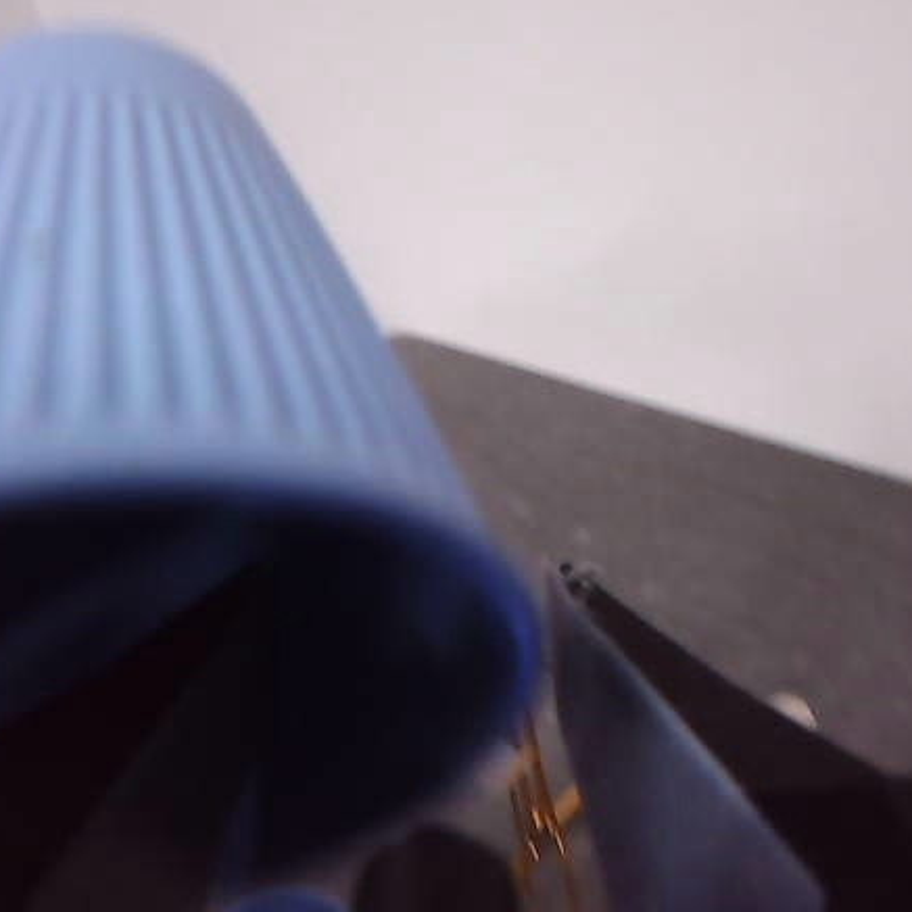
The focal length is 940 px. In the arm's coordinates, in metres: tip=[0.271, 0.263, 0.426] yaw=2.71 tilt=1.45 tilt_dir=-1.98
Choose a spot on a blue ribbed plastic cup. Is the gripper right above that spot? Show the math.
Blue ribbed plastic cup: pixel (84, 378)
Going straight down, the gripper lands at: (422, 590)
Gap right in the picture ≈ -0.025 m
Gap up in the picture ≈ -0.029 m, after correcting for the viewing angle (in raw pixels, the point is above the landing spot)
Picture right, in the arm's axes = (cos(yaw), sin(yaw)) = (cos(2.71), sin(2.71)) = (-0.908, 0.418)
Picture up, in the arm's axes = (-sin(yaw), cos(yaw)) = (-0.418, -0.908)
Move = gap right × picture right + gap up × picture up = -0.025 × (-0.908, 0.418) + (-0.029) × (-0.418, -0.908) = (0.035, 0.016) m
Target = tip + move = (0.271, 0.263) + (0.035, 0.016) = (0.306, 0.279) m
Distance to move = √(0.035² + 0.016²) = 0.038 m
Lined up (within 0.02 m)? 0.038 ≥ 0.02, so no
